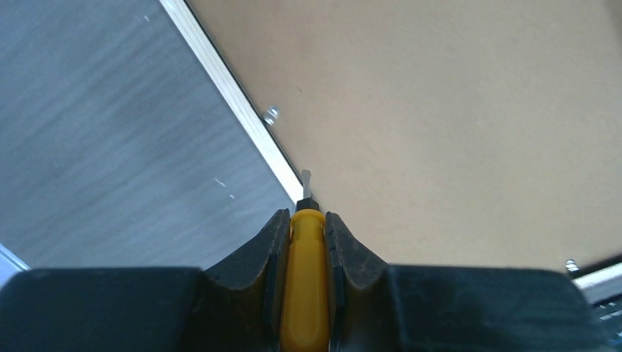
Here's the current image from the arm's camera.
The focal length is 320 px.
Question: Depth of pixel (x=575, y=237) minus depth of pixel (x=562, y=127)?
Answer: 44 millimeters.

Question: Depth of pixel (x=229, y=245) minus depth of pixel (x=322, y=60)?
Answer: 86 millimeters.

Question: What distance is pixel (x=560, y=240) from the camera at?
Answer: 305 millimeters.

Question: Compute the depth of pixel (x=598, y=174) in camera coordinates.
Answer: 276 millimeters.

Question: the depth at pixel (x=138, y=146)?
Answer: 284 millimeters.

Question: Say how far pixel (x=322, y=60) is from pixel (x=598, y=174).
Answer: 262 millimeters.

